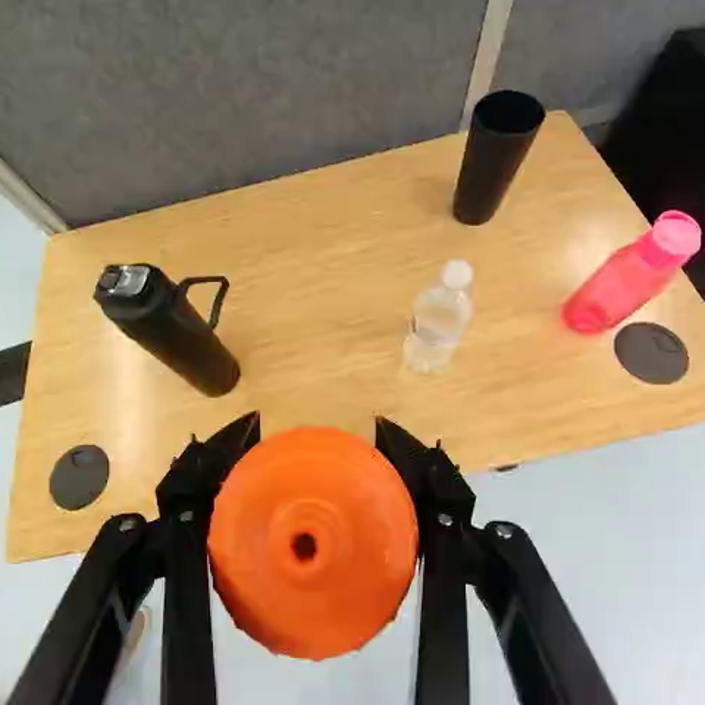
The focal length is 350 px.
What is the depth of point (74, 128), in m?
0.577
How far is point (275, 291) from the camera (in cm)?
60.6
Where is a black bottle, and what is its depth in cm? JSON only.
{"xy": [135, 294], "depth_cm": 31.9}
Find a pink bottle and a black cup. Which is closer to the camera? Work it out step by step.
Pink bottle: at (639, 270), depth ≈ 38.4 cm
Black cup: at (508, 116), depth ≈ 49.1 cm
Comparison: 38.4 < 49.1
Closer: pink bottle
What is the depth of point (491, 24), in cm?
54.7
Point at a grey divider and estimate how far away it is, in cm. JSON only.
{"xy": [127, 106], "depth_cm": 56.5}
